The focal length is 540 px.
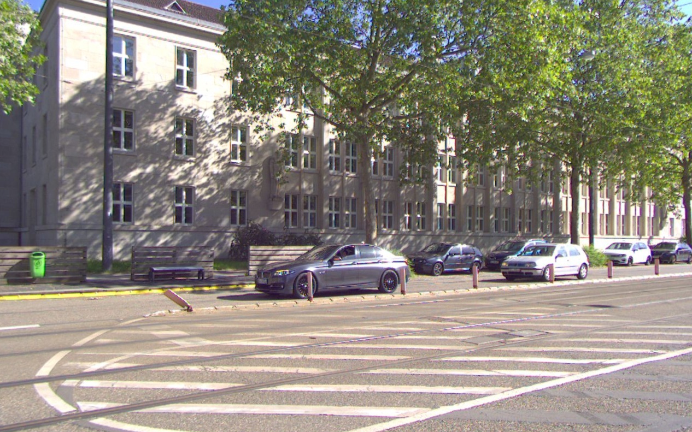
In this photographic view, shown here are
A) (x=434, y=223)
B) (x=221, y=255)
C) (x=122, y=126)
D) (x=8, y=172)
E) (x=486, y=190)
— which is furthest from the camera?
(x=486, y=190)

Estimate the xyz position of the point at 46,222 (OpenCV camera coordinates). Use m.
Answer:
(-14.73, 0.27, 25.22)

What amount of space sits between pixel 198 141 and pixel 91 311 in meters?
18.6

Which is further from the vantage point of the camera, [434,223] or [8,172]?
[434,223]

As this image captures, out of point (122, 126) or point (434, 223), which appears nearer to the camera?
point (122, 126)

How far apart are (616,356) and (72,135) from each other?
955 inches

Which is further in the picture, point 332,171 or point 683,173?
point 683,173

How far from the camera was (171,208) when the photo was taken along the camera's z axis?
89.5 ft

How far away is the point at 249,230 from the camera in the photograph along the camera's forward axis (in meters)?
27.3

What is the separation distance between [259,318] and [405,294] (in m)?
5.48

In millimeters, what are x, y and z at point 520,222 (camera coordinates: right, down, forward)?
(14705, 586, 47542)

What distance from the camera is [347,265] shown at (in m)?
15.1

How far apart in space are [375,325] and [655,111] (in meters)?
25.1

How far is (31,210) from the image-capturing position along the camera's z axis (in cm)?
3018

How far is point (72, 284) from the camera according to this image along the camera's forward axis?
1560 cm

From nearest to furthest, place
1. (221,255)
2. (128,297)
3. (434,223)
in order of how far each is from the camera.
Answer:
1. (128,297)
2. (221,255)
3. (434,223)

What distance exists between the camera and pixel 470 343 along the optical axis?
7874 mm

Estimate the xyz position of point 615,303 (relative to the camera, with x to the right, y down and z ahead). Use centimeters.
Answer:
(622, 197, 1310)

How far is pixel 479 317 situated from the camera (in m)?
10.4

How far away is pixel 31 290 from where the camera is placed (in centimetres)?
1423

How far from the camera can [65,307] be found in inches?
473

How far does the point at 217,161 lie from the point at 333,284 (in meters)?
16.4

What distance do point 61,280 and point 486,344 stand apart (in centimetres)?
1407
